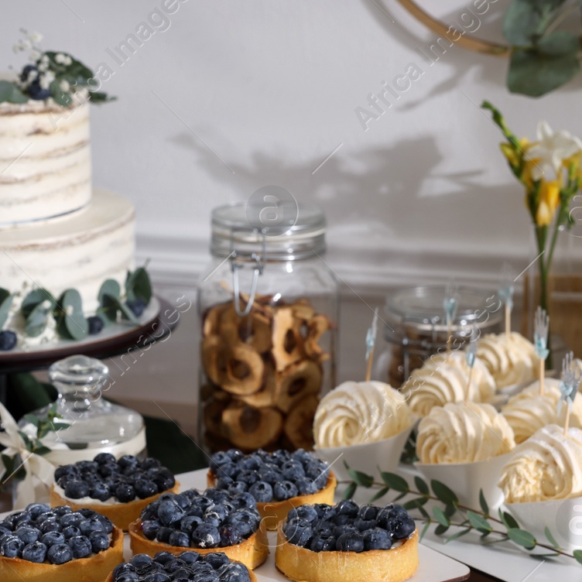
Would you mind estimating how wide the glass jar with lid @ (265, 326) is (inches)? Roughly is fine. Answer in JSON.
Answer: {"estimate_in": 4}
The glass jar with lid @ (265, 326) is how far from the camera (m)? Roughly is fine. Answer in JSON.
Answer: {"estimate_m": 1.27}
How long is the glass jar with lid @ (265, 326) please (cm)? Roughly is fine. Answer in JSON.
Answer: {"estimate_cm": 19}
